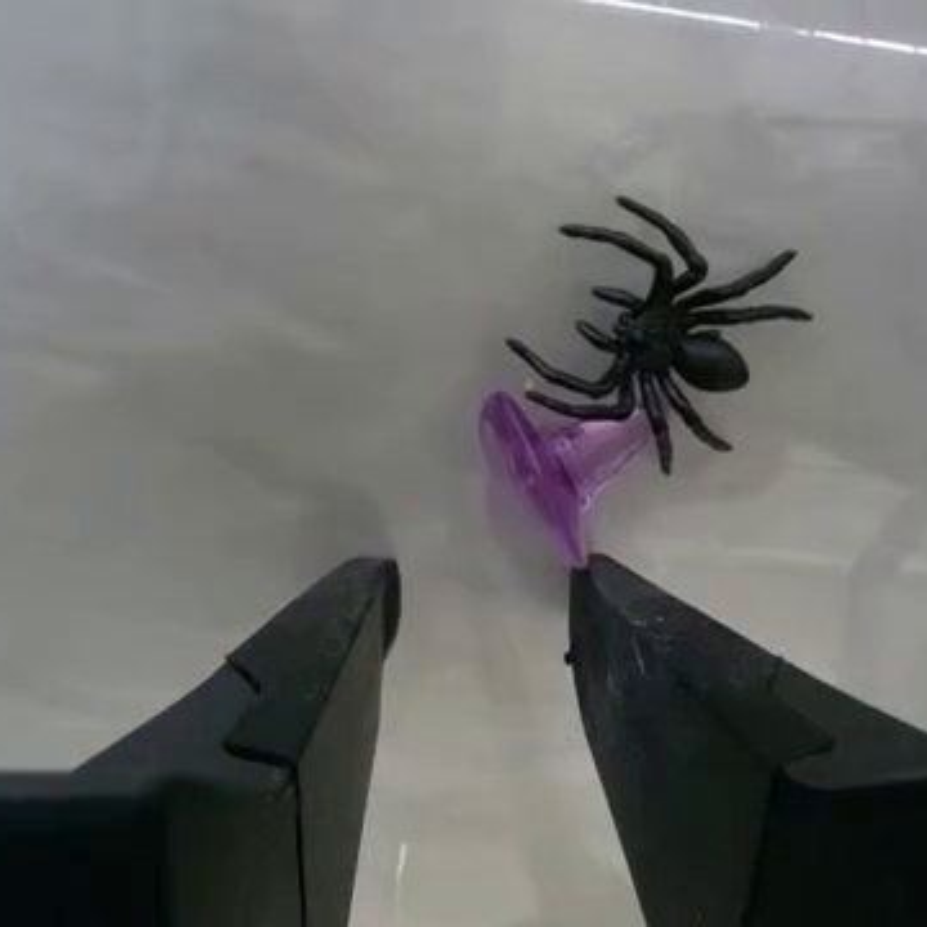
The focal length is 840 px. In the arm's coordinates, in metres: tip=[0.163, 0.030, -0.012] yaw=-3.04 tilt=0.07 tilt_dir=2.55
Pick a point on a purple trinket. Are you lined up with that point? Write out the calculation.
Purple trinket: at (554, 464)
Going straight down, the gripper lands at: (497, 602)
Gap right in the image ≈ 0.005 m
Gap up in the image ≈ 0.022 m
Image right, in the arm's axes = (cos(yaw), sin(yaw)) = (cos(-3.04), sin(-3.04)) = (-0.995, -0.101)
Image up, in the arm's axes = (-sin(yaw), cos(yaw)) = (0.101, -0.995)
Move = gap right × image right + gap up × image up = 0.005 × (-0.995, -0.101) + 0.022 × (0.101, -0.995) = (-0.003, -0.022) m
New position = tip + move = (0.163, 0.030) + (-0.003, -0.022) = (0.160, 0.008) m
Length of the move = √((-0.003)² + (-0.022)²) = 0.022 m
Lined up (within 0.02 m)? 0.022 ≥ 0.02, so no
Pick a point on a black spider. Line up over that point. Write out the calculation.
Black spider: at (665, 330)
Going straight down, the gripper lands at: (497, 602)
Gap right in the image ≈ 0.018 m
Gap up in the image ≈ 0.036 m
Image right, in the arm's axes = (cos(yaw), sin(yaw)) = (cos(-3.04), sin(-3.04)) = (-0.995, -0.101)
Image up, in the arm's axes = (-sin(yaw), cos(yaw)) = (0.101, -0.995)
Move = gap right × image right + gap up × image up = 0.018 × (-0.995, -0.101) + 0.036 × (0.101, -0.995) = (-0.014, -0.038) m
New position = tip + move = (0.163, 0.030) + (-0.014, -0.038) = (0.149, -0.008) m
Length of the move = √((-0.014)² + (-0.038)²) = 0.040 m
Lined up before the move (within 0.02 m)? 0.040 ≥ 0.02, so no
